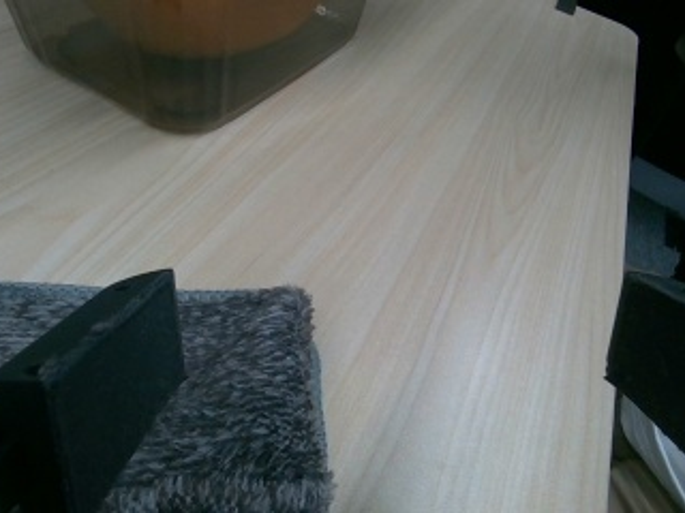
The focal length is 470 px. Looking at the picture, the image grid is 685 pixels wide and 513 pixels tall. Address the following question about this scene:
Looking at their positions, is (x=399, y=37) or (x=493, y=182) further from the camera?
(x=399, y=37)

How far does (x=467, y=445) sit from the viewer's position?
168 millimetres

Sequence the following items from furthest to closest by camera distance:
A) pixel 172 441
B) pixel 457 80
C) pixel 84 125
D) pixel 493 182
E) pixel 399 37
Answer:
pixel 399 37
pixel 457 80
pixel 493 182
pixel 84 125
pixel 172 441

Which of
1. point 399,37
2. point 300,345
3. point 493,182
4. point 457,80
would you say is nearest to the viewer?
point 300,345

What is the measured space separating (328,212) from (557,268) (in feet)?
0.397

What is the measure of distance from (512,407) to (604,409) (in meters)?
0.042

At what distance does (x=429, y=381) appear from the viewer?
0.597ft

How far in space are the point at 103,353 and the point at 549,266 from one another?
22.0 centimetres

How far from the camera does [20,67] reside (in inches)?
9.97

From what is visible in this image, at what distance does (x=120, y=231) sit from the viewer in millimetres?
199

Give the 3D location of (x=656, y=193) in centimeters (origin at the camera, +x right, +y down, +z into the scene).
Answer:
(96.1, -19.4, 139.0)

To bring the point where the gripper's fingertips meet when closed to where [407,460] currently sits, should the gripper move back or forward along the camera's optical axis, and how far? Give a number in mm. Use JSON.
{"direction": "forward", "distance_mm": 48}

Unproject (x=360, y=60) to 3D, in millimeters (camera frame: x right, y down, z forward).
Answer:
(13, -140, 331)

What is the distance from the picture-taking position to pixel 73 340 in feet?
0.218

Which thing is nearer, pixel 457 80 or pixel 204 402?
pixel 204 402

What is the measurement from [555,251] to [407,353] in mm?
112

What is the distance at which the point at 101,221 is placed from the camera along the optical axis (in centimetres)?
20.0

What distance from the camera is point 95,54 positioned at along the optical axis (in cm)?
22.7

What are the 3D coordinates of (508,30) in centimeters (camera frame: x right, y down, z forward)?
(15.2, -20.7, 42.0)

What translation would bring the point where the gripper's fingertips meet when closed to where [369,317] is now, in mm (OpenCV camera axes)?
(-1, 18, 82)

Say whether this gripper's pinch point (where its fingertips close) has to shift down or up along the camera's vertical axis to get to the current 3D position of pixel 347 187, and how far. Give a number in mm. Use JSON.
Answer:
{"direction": "up", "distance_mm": 44}

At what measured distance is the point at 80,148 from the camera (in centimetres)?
22.5

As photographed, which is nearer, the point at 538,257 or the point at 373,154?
the point at 538,257

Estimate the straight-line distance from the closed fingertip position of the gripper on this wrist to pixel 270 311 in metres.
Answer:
0.059

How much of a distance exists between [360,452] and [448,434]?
0.034 m

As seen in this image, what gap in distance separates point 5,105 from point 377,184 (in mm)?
190

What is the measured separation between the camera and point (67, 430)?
0.201 ft
